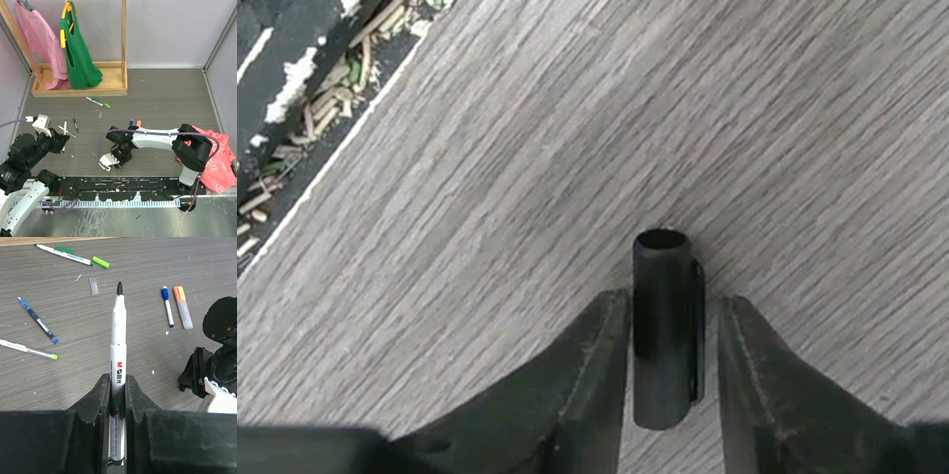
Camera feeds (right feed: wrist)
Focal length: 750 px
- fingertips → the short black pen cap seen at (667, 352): 0.009 m
